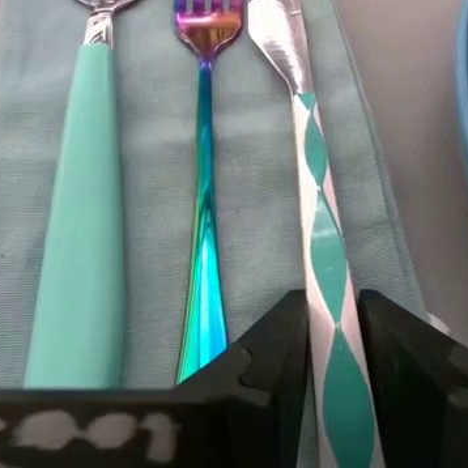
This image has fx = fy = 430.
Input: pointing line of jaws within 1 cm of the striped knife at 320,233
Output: nope
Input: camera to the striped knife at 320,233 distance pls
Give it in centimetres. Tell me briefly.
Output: The z-distance from the camera to the striped knife at 320,233 is 10.4 cm.
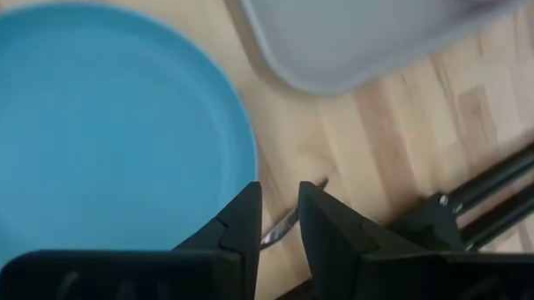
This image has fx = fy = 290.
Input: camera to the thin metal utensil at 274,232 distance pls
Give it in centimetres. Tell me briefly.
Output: The z-distance from the camera to the thin metal utensil at 274,232 is 29.6 cm.
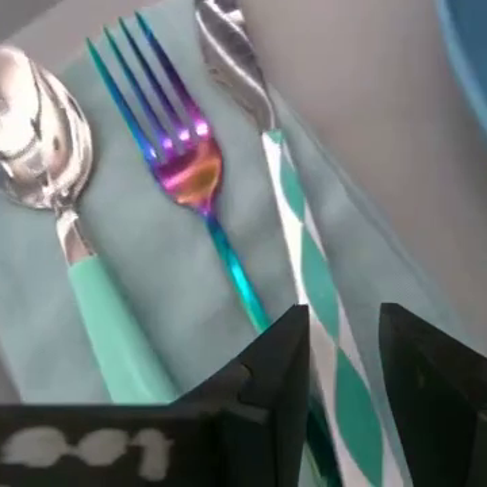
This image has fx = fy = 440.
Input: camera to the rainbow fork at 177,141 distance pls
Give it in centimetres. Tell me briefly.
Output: The z-distance from the camera to the rainbow fork at 177,141 is 14.4 cm.
